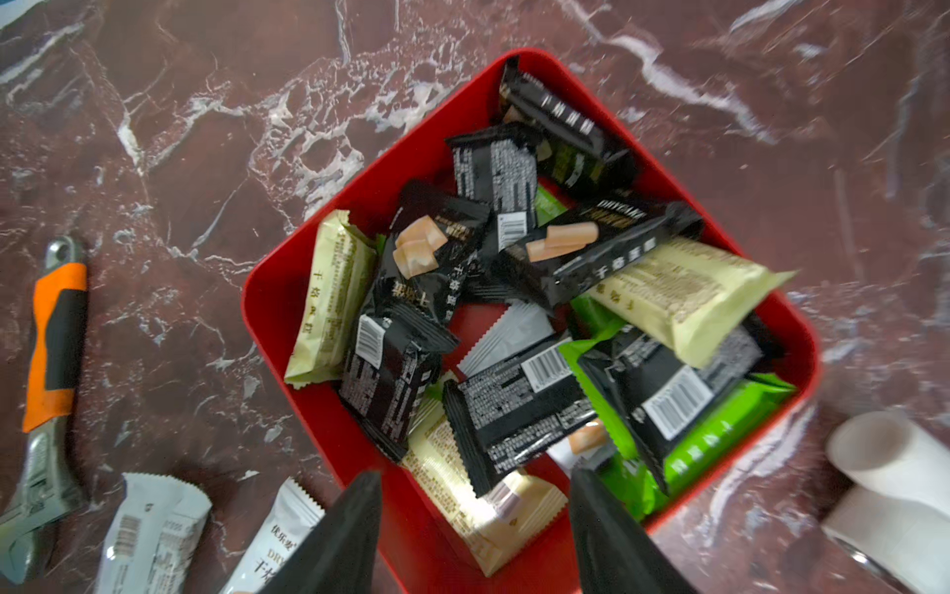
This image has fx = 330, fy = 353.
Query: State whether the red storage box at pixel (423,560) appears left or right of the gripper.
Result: Left
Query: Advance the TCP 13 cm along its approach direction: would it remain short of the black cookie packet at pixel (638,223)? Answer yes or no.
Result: No
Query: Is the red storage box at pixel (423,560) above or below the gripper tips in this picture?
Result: Below
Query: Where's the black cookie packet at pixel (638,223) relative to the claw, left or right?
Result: Right
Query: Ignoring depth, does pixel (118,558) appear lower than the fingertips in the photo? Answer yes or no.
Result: Yes
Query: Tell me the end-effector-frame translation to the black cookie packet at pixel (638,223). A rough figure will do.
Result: Right 0.07 m; up 0.05 m; forward 0.07 m
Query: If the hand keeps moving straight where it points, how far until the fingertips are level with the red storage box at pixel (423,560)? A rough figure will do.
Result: 0.02 m
